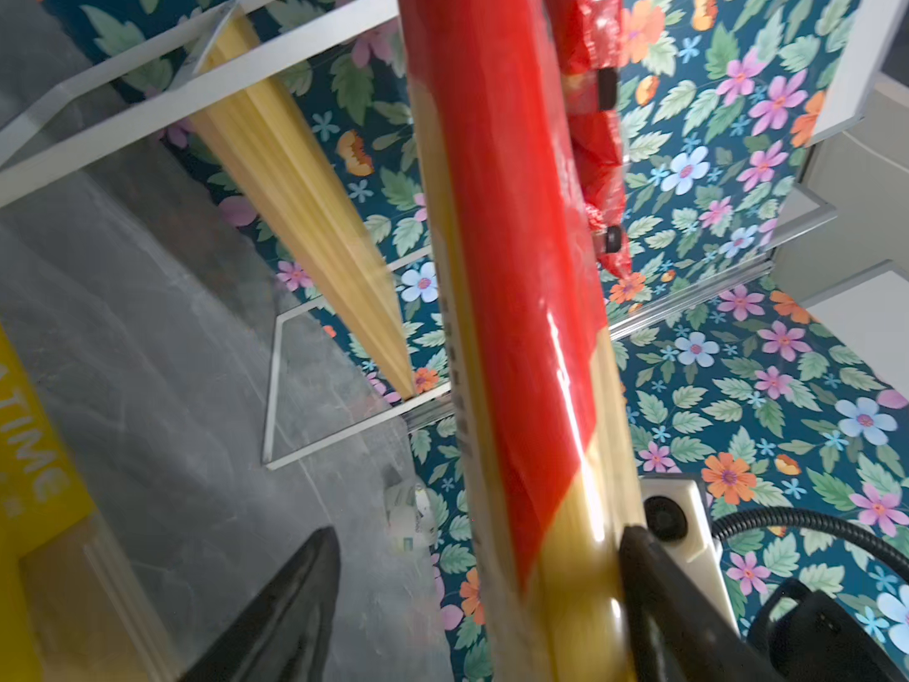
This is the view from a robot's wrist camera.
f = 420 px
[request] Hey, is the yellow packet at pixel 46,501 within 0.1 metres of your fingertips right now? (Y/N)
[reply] N
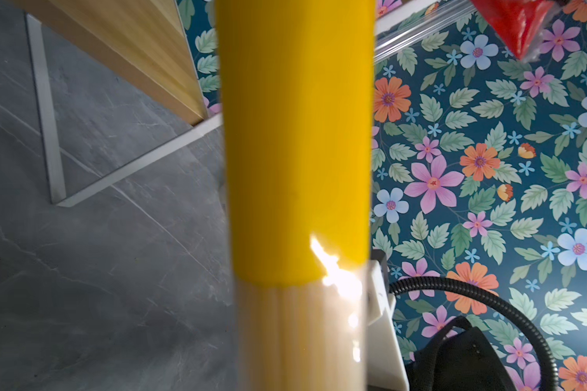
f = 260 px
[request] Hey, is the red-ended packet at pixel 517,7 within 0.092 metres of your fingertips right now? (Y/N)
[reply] N
